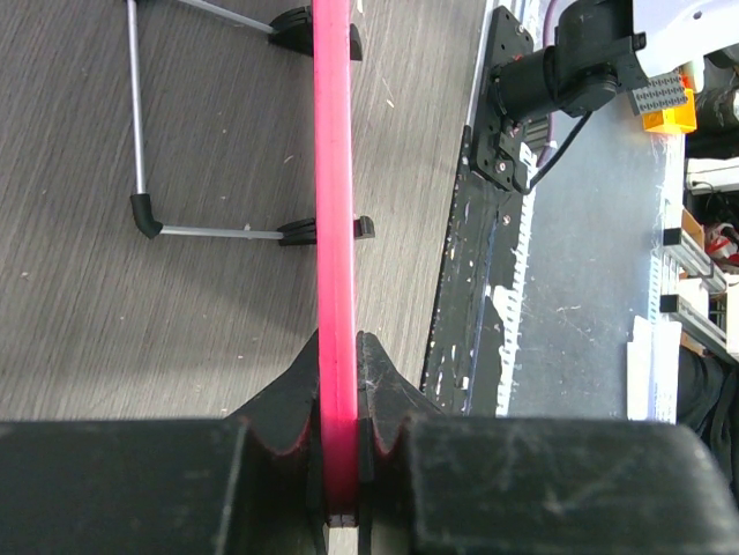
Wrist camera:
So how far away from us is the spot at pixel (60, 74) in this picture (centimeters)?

I'd say 26.5 cm.

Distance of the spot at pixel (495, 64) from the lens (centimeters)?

53.3 cm.

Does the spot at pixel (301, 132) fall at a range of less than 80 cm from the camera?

yes

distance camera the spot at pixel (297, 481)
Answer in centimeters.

I'd say 4.7 cm.

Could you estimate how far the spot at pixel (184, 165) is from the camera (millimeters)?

The camera is 307 mm from the spot at pixel (184, 165).

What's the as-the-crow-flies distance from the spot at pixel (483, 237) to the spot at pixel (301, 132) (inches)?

Somewhere around 8.9 in.

